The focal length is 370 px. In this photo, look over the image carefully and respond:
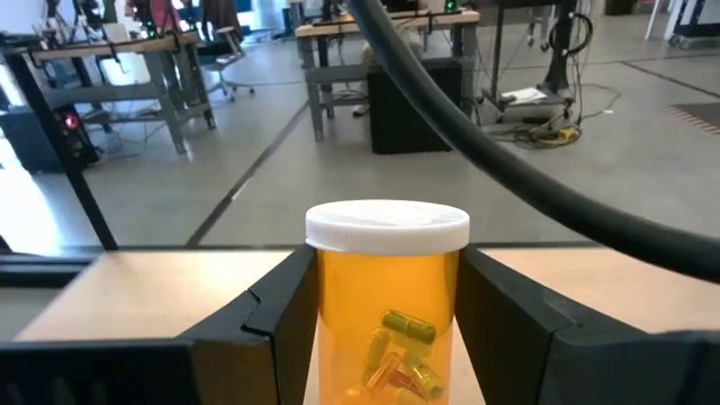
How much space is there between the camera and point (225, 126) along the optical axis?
328.5 centimetres

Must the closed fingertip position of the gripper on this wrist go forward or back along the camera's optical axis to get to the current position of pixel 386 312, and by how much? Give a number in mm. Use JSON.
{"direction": "back", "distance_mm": 22}

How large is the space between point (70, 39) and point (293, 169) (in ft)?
6.267

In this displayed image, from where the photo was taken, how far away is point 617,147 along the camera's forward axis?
219.1 centimetres

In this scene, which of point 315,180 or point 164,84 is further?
point 164,84

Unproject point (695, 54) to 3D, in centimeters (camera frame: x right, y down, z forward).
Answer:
(352.6, -152.5, 379.6)

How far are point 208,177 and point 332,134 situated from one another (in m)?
0.957

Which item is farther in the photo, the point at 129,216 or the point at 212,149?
the point at 212,149

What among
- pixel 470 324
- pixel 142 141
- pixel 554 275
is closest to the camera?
pixel 470 324

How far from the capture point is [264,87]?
13.820ft

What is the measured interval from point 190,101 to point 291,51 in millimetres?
2204

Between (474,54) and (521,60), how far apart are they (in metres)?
1.405

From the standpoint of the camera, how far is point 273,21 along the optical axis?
4323 mm

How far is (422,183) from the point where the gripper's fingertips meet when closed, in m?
1.986

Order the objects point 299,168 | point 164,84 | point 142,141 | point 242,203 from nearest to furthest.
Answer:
1. point 242,203
2. point 299,168
3. point 164,84
4. point 142,141

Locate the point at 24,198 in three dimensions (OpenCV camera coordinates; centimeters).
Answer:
(-223.8, -1.6, 244.1)

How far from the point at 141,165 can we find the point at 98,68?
805mm

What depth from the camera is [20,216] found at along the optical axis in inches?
87.42

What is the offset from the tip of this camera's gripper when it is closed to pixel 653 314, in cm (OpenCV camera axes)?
(13.1, 3.6, 6.4)

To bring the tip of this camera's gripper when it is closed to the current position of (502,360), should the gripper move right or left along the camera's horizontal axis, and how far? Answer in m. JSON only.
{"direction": "right", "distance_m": 0.019}

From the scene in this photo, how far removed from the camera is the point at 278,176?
2332 millimetres

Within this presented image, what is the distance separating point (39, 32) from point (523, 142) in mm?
3493

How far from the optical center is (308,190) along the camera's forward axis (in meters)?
2.119

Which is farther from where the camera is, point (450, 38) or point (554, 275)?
point (450, 38)

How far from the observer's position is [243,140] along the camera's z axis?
293.2 centimetres

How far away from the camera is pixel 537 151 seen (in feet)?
7.458

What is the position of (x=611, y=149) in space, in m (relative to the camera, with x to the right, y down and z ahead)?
(1.534, -0.314, 2.200)
